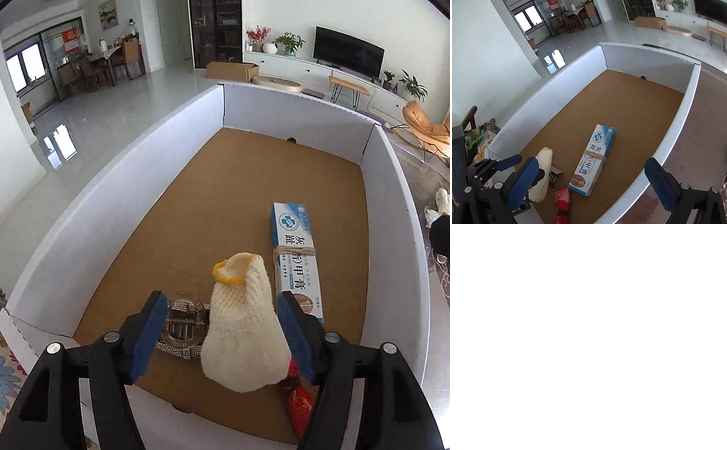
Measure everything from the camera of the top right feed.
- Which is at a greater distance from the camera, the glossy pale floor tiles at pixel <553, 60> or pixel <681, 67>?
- The glossy pale floor tiles at pixel <553, 60>
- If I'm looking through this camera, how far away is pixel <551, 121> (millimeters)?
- About 330 mm
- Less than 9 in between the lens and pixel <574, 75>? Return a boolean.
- False
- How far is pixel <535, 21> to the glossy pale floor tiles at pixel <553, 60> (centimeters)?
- About 311.1 cm
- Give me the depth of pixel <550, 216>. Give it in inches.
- About 6.6 in
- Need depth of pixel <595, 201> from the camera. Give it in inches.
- About 6.8 in
